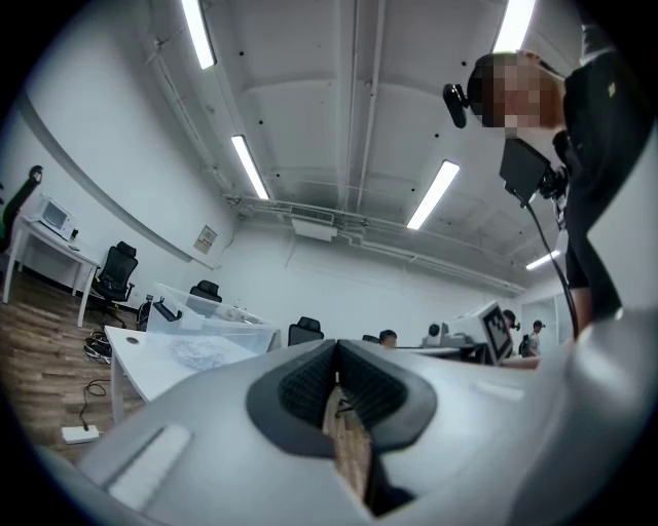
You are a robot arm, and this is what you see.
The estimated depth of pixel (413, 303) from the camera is 3.15 m.
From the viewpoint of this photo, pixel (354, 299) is 3.18 m away.
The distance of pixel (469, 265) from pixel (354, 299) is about 3.21 m.
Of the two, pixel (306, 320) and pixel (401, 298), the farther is pixel (401, 298).
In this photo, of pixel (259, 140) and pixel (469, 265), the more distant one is pixel (469, 265).
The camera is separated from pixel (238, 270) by 3.32 m.
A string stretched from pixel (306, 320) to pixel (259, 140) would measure 3.05 m.
